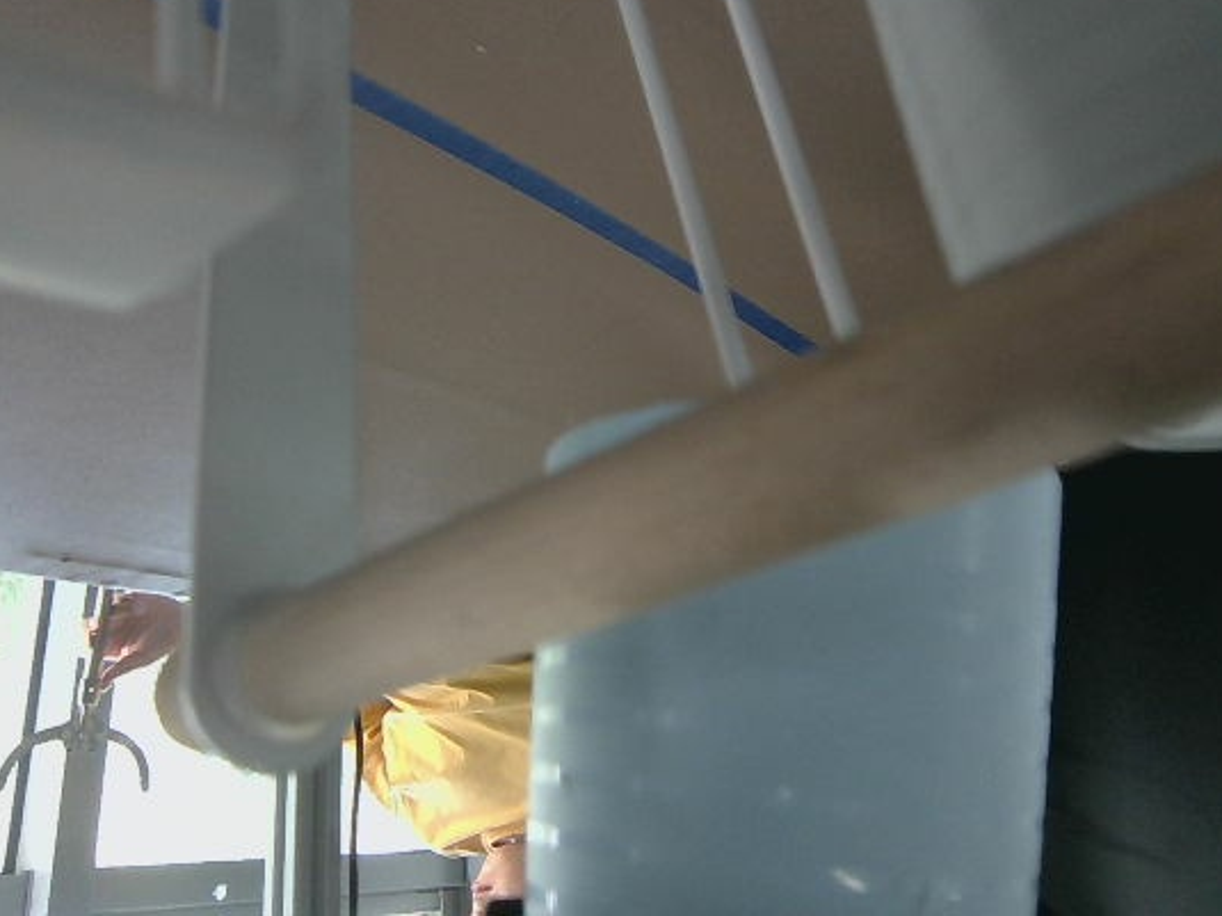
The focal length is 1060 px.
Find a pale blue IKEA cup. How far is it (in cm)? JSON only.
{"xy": [784, 734], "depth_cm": 10.1}
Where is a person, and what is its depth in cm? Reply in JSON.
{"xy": [439, 757], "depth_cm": 153.5}
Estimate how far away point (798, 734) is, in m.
0.101
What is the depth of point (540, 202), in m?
0.321
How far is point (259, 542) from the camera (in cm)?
11.4
